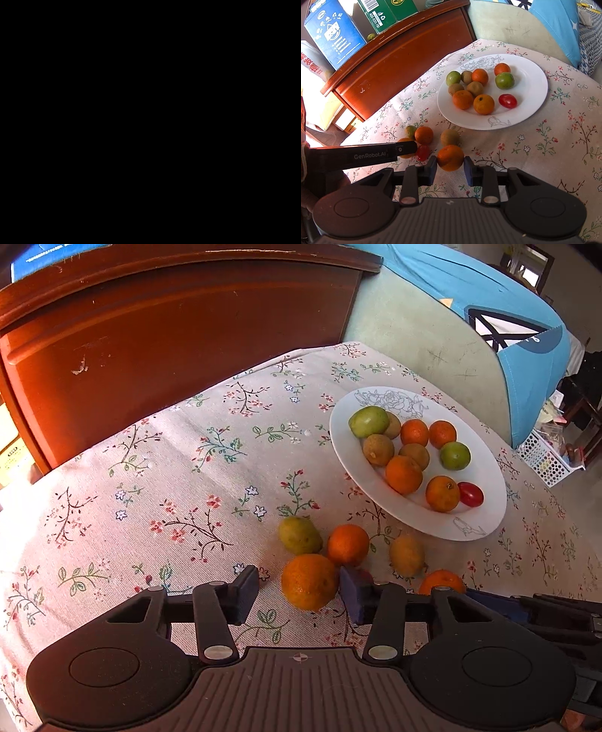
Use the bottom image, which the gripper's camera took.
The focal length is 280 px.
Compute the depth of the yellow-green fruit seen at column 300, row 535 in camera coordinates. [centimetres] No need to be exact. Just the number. 17
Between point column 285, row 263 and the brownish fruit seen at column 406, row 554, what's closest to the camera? brownish fruit seen at column 406, row 554
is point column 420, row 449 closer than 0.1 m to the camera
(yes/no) no
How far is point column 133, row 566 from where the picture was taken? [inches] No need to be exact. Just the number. 6
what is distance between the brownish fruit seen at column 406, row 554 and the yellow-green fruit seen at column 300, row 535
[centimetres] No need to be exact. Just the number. 7
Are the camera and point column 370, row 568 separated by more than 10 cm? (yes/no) yes
